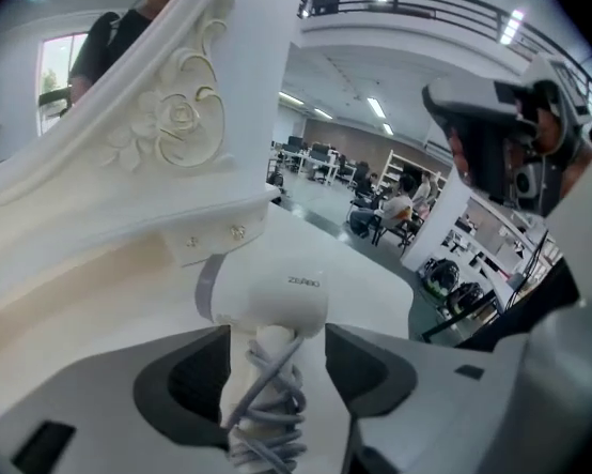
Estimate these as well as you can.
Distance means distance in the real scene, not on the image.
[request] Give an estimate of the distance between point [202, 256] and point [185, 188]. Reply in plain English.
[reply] Estimated: 12cm.
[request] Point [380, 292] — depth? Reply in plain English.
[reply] The depth is 26cm.
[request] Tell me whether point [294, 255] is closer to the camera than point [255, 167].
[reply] yes
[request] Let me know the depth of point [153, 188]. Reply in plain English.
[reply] Looks like 19cm.
